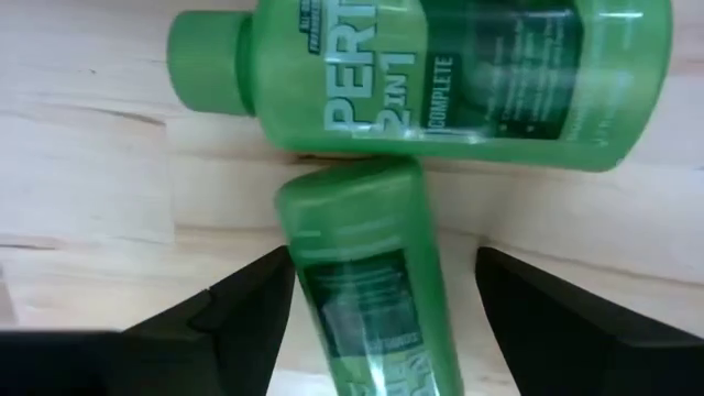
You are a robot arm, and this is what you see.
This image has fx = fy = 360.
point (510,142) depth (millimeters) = 71
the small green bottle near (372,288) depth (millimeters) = 88
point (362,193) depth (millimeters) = 83
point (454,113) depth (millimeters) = 68
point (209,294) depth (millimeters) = 72
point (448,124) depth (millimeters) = 70
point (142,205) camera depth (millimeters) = 115
